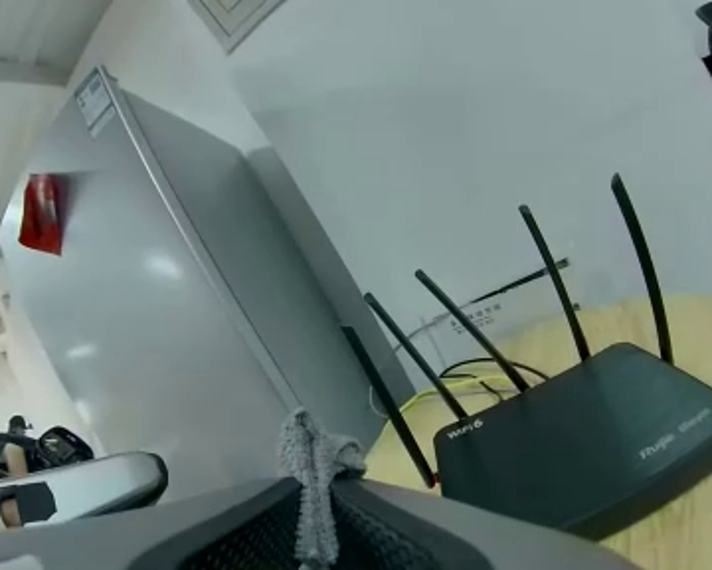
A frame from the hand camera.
From the camera, how far is the router near (594, 432)?

19.1 cm

Length of the straight line joining the small grey cloth near (311, 479) and the router near (594, 432)?

23.9 cm

How far does the spot at pixel (151, 384) lie from the point of view of this shot?

40.5 cm

How far does the camera sit from the small grey cloth near (311, 479)?

9.0 cm

Of the spot at pixel (331, 258) and the spot at pixel (412, 173), which sits deeper in the scene?

the spot at pixel (331, 258)

What's the depth to the spot at pixel (564, 254)?

50.8 cm

